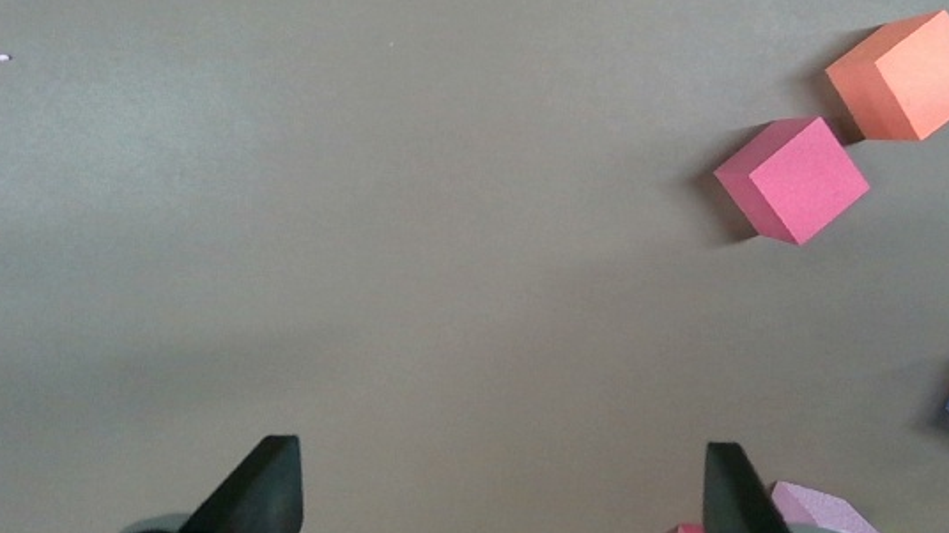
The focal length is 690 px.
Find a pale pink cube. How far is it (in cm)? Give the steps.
Pixel: (792, 181)
Edge pixels: (747, 215), (838, 142)
Apparent size = sqrt((838 - 747)**2 + (215 - 142)**2) = 117 px
Real size ~ 7.6 cm
Distance = focal length * real size / apparent size = 690 * 7.6 / 117 = 44.8 cm
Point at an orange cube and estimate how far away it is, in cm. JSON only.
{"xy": [909, 77], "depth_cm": 43.7}
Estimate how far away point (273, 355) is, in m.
0.460
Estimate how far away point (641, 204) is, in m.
0.484
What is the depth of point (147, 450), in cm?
45.5
